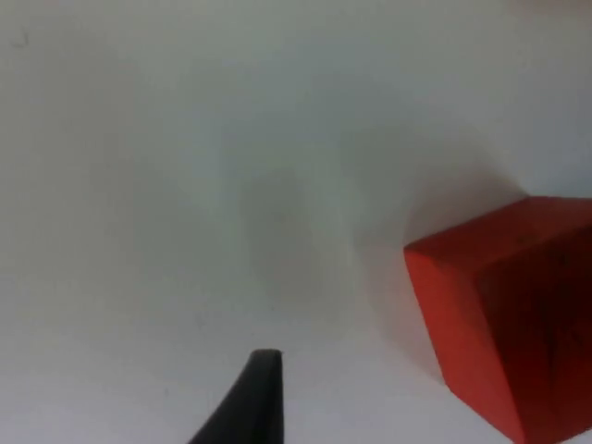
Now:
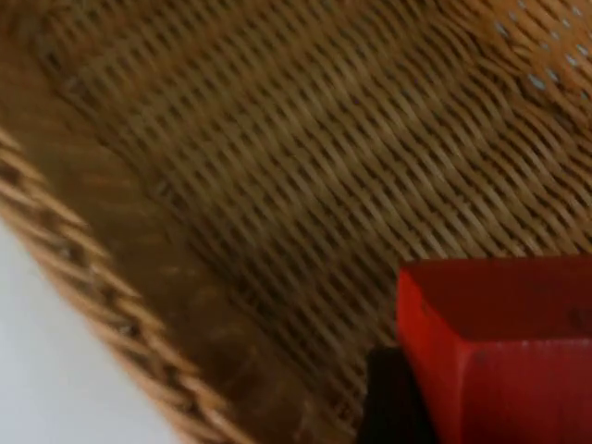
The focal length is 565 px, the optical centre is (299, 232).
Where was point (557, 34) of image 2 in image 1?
out of view
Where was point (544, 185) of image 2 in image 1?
out of view
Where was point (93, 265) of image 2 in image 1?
out of view
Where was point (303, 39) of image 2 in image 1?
out of view
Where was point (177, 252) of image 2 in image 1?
out of view
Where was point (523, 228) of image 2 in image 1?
out of view
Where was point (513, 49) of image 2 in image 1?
out of view
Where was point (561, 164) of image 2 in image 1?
out of view
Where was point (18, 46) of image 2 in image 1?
out of view
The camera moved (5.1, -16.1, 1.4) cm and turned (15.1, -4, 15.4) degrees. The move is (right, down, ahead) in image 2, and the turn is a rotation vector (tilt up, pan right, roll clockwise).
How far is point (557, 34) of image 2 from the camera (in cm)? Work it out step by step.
In image 1: out of view, so can't triangulate
Estimated depth ≈ 19.9 cm
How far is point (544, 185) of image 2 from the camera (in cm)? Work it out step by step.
In image 1: out of view, so can't triangulate
Estimated depth ≈ 20.6 cm
